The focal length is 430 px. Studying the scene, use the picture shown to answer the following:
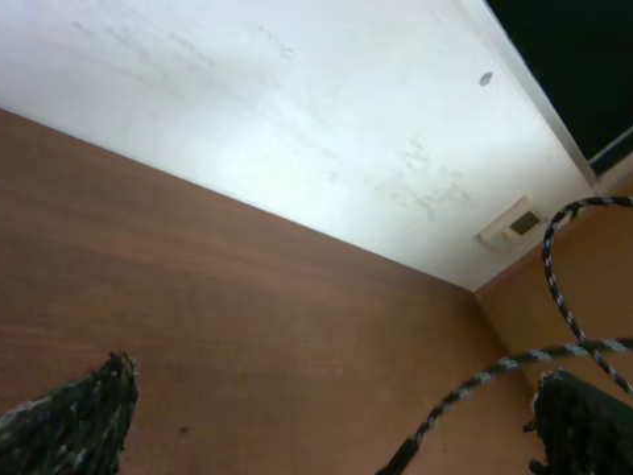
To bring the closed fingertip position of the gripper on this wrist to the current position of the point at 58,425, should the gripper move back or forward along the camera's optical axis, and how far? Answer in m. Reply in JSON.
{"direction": "back", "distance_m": 0.022}

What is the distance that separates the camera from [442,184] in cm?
70.4

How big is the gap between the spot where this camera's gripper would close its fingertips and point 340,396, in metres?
0.395

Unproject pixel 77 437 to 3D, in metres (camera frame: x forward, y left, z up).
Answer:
(0.078, 0.042, -0.036)

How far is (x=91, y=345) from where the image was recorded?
1.039ft

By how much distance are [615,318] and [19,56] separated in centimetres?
103.9

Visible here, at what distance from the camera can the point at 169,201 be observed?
0.486 metres

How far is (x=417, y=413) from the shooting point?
54.1cm

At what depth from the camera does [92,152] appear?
1.487 ft

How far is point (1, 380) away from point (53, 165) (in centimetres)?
21.4

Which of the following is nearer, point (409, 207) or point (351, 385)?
point (351, 385)

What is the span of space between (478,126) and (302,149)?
10.76 inches

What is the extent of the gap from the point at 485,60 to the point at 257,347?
1.478 ft

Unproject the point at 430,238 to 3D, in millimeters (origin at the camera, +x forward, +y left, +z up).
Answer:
(816, -221, -1)

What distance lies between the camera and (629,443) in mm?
66

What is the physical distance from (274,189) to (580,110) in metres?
0.587

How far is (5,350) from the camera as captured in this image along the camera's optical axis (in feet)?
0.911

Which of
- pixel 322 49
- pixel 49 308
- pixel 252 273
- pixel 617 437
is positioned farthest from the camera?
pixel 252 273

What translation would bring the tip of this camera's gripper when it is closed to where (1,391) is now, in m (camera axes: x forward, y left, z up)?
(0.167, 0.190, -0.057)

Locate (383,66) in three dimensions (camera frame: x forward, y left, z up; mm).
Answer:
(500, -79, 201)

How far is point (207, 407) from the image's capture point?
13.65 inches

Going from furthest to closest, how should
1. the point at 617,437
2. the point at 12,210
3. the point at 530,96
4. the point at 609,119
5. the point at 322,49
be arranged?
the point at 609,119
the point at 530,96
the point at 322,49
the point at 12,210
the point at 617,437

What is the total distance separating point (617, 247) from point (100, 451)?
3.432ft

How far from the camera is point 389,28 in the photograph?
0.467 m

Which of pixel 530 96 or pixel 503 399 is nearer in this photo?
pixel 530 96

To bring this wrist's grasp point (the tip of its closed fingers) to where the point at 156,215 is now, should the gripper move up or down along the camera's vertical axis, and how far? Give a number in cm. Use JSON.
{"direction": "up", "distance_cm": 5.7}

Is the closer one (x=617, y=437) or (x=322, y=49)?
(x=617, y=437)
